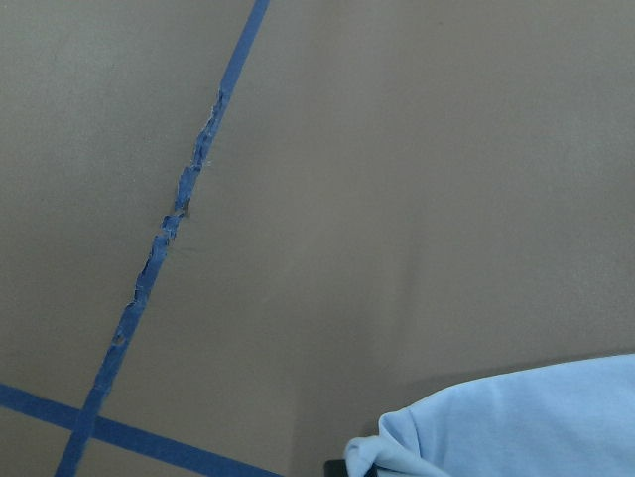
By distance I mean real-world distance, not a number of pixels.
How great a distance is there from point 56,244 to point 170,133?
9.2 cm

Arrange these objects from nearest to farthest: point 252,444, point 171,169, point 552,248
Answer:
1. point 252,444
2. point 552,248
3. point 171,169

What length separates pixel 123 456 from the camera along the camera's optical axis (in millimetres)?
219

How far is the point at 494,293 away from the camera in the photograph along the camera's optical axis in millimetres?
236

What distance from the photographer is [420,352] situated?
228mm

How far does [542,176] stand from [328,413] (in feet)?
0.57

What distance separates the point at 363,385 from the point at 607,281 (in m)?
0.14

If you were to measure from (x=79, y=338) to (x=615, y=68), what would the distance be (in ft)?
1.14

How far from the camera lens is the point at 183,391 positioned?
0.23m

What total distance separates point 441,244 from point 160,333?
0.15 meters

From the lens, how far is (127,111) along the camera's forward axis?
0.954 ft

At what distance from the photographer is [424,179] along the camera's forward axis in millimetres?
262

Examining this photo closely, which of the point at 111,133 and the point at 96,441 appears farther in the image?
the point at 111,133

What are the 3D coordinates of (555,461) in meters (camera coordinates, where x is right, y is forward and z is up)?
(0.105, 0.203, -0.097)

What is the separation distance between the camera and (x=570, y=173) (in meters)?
0.26

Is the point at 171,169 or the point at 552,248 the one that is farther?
the point at 171,169

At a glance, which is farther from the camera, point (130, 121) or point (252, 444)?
point (130, 121)

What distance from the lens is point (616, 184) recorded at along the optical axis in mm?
253

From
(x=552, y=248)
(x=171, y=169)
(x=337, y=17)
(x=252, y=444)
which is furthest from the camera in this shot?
(x=337, y=17)

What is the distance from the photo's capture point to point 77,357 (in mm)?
238

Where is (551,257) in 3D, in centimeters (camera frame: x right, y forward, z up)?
(12.2, 24.1, -0.9)

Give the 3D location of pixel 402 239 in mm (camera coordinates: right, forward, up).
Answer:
(46, 249, 1)

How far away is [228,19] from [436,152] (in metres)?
0.17
